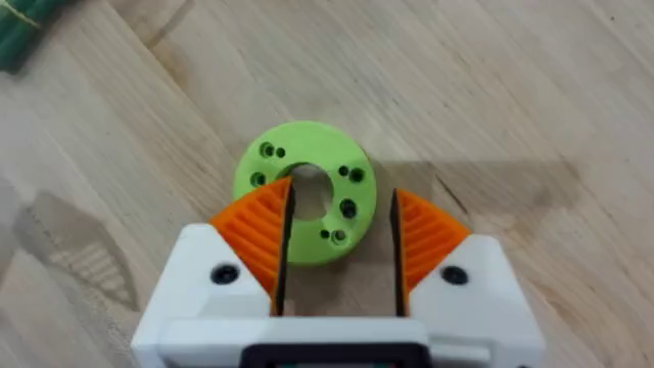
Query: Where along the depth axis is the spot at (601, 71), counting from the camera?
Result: It's about 9.5 in away.
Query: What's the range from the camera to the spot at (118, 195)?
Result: Somewhere near 10.3 in.
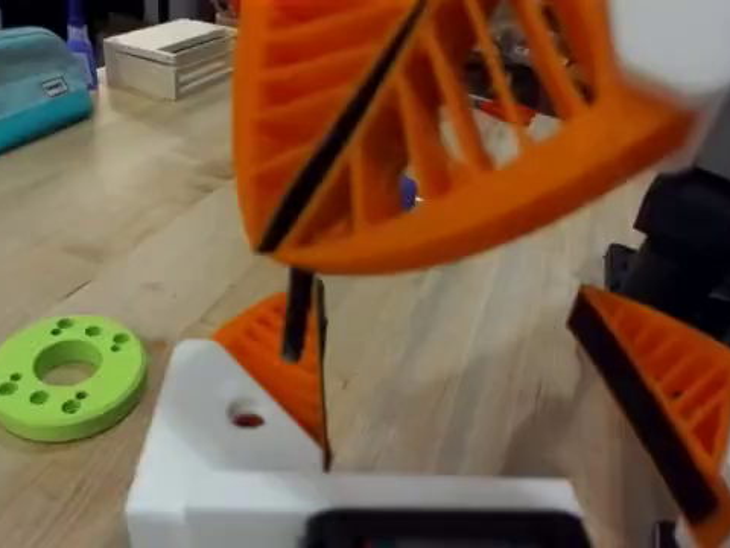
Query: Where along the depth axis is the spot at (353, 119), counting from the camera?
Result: It's about 4.4 in away.
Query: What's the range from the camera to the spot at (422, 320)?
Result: Somewhere near 17.8 in.
